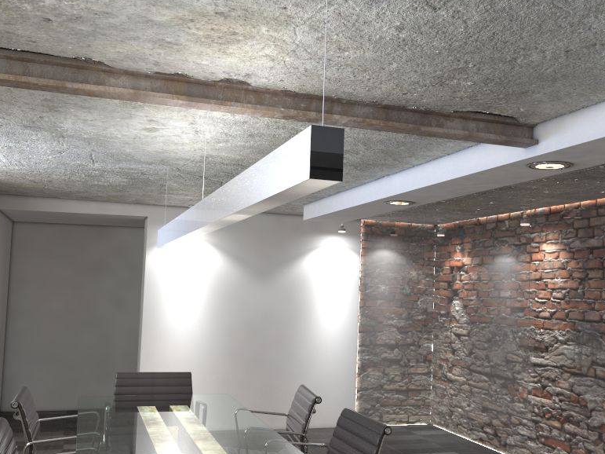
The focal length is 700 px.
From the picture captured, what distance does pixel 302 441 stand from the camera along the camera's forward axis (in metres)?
3.62

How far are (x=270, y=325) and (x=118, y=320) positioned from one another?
1.95 metres

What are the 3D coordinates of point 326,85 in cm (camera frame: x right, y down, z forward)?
(9, -52, 256)

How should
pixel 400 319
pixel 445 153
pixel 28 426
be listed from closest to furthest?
1. pixel 28 426
2. pixel 445 153
3. pixel 400 319

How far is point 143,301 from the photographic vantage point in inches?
260

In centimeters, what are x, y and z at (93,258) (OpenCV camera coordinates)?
(-231, 35, 781)

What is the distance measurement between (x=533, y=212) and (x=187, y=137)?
2279mm

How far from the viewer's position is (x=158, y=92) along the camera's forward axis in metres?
2.55

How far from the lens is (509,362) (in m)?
4.59

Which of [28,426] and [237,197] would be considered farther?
[28,426]

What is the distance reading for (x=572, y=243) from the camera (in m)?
4.06

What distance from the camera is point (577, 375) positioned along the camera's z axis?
3.94 m

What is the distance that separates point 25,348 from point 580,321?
5.85 metres

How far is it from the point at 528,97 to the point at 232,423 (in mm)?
2123

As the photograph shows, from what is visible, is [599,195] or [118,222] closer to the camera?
[599,195]

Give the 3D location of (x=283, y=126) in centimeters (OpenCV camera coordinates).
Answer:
(-9, -47, 324)

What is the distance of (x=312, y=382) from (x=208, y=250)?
170cm

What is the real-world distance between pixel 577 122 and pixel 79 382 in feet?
21.0

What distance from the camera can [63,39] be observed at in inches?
87.3

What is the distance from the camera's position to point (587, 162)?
3077mm

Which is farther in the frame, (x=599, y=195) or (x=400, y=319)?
(x=400, y=319)

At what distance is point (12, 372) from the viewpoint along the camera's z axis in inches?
295

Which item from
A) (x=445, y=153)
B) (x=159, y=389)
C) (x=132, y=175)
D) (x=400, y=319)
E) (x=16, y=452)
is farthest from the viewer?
(x=400, y=319)
